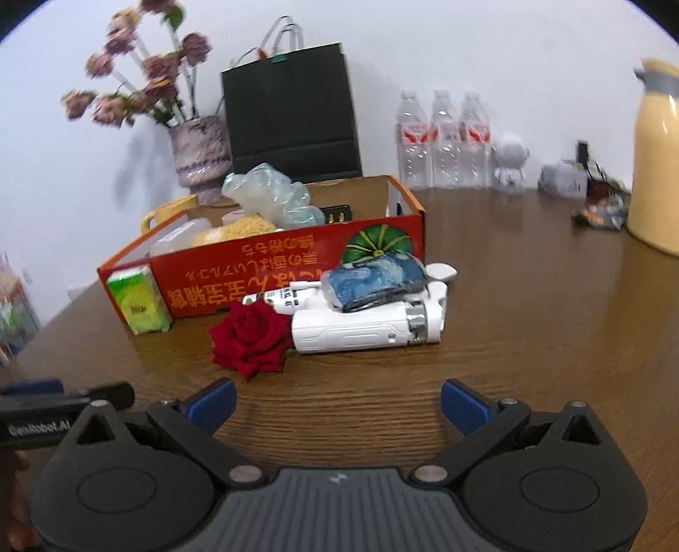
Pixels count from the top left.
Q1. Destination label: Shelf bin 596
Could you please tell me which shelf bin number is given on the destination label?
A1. Bin 596.

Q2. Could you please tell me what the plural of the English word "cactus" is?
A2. The plural of "cactus" is "cacti" or "cactuses".

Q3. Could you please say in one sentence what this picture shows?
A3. A robotic gripper faces a brown wooden table holding an open red box, a red rose, a white device and various other items against a white wall.

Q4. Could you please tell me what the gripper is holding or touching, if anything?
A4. Nothing; it is empty.

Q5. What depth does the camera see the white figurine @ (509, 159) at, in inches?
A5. 21.8

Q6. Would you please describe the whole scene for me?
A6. A brown wooden table stands against a white wall, with an open red box of assorted items near its middle. In front of the box are a red rose, a white device and a blue-patterned packet, while a vase of flowers, a black paper bag, clear bottles and a cream-yellow jug stand further back. A black gripper with blue pads is visible at the bottom.

